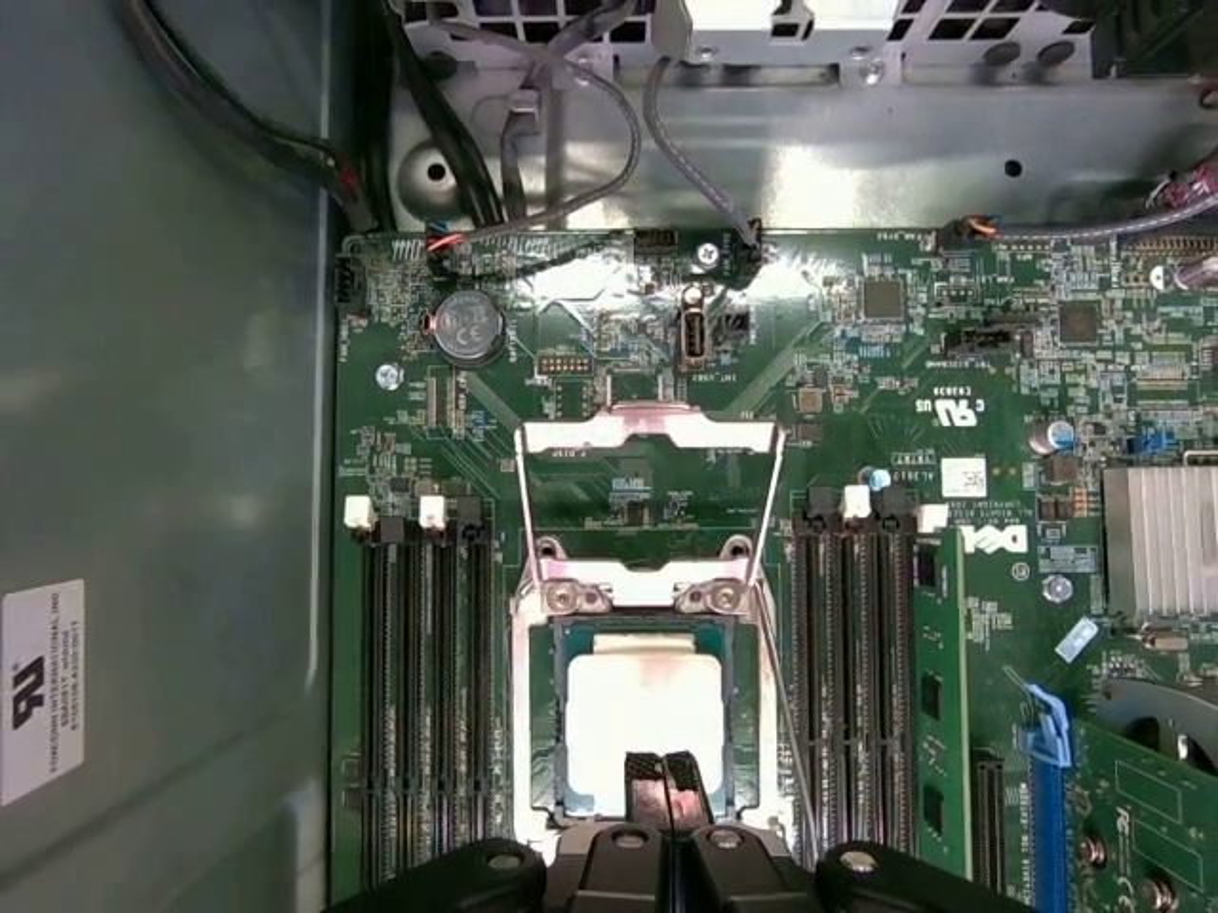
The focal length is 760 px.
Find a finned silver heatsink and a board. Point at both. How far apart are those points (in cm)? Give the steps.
Finned silver heatsink: at (1161, 508), depth ~ 21.3 cm
Board: at (916, 366), depth ~ 22.4 cm
Difference across the image ~ 7.8 cm
Depth difference = 22.4 - 21.3 = 1.1 cm
Total distance = sqrt(difference across the image**2 + depth difference**2) = sqrt(7.8**2 + 1.1**2) = 7.9 cm
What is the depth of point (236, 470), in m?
0.17
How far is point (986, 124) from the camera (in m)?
0.24
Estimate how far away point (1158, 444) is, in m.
0.22
